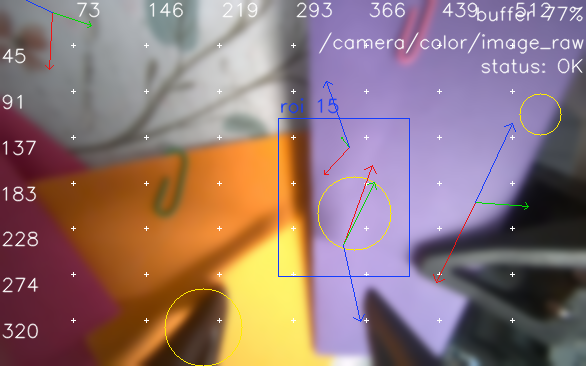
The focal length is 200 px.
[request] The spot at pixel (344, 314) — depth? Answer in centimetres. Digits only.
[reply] 14.3
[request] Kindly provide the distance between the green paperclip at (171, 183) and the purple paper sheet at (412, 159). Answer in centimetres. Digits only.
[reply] 10.0
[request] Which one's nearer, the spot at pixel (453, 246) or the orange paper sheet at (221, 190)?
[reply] orange paper sheet at (221, 190)
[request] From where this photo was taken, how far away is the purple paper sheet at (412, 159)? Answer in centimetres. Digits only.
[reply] 9.3
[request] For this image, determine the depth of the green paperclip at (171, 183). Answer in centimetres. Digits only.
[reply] 7.2
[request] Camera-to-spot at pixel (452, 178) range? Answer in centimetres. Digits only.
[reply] 9.5
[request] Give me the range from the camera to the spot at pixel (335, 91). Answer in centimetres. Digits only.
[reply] 8.2
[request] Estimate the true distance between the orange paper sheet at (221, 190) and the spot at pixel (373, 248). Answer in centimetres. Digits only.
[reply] 8.7
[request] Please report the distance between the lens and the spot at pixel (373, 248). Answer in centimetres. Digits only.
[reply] 11.6
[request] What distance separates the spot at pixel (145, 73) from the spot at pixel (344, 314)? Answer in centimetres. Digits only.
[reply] 16.3
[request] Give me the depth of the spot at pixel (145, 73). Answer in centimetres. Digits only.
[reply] 6.2
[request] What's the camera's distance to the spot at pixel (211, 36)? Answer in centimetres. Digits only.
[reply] 7.1
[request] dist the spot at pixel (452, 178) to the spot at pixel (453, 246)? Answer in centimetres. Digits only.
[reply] 3.6
